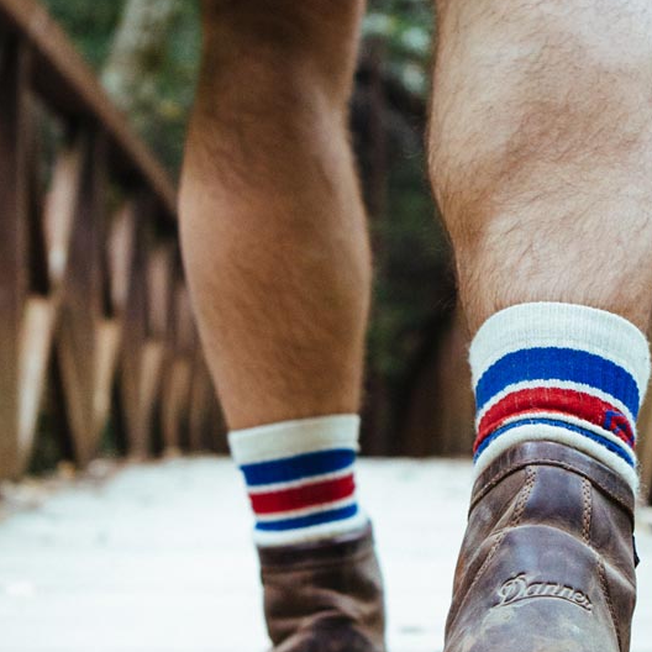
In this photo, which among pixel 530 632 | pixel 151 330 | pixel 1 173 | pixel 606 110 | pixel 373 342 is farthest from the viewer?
pixel 373 342

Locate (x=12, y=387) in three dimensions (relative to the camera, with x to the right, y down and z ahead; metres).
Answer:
(-0.71, 0.14, 2.90)

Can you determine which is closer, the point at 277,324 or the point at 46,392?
the point at 277,324

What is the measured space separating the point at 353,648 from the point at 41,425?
5295 millimetres

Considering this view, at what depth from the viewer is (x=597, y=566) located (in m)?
0.61

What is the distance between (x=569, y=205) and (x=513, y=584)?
201mm

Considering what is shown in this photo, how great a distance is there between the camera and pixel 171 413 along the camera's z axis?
6409 millimetres

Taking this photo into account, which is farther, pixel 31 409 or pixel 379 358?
pixel 379 358

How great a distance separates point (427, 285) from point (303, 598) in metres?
9.35

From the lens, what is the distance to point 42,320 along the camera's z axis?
10.6 ft

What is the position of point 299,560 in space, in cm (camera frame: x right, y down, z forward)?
(-2, 18, 97)

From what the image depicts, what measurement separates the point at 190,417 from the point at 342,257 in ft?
21.2

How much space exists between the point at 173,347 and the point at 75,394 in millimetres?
2809

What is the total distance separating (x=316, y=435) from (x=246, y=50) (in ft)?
1.05

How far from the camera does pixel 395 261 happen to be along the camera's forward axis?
1017 centimetres

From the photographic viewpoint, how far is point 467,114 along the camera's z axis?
2.32 feet

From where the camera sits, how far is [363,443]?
10.9 metres

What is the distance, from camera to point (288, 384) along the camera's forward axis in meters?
0.99

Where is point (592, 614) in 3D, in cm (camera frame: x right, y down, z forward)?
(13, 14, 59)

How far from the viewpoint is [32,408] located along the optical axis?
3020 millimetres

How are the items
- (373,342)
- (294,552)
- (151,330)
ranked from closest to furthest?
(294,552)
(151,330)
(373,342)

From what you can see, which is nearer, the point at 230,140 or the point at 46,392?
the point at 230,140

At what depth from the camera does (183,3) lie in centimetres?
748
